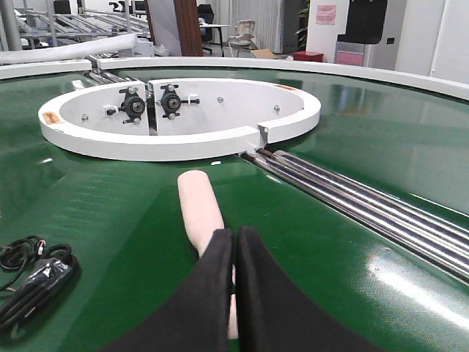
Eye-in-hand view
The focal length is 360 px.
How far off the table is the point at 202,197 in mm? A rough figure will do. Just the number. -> 57
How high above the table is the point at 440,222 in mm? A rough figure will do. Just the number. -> 0
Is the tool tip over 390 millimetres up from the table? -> no
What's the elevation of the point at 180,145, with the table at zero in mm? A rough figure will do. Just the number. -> 33
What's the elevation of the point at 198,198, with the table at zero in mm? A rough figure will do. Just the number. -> 57
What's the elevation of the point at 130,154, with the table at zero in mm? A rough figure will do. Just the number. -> 16
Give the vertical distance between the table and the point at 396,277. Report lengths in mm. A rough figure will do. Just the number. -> 0
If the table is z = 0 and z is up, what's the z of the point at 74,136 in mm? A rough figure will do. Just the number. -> 36
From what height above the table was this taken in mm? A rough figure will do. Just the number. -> 247
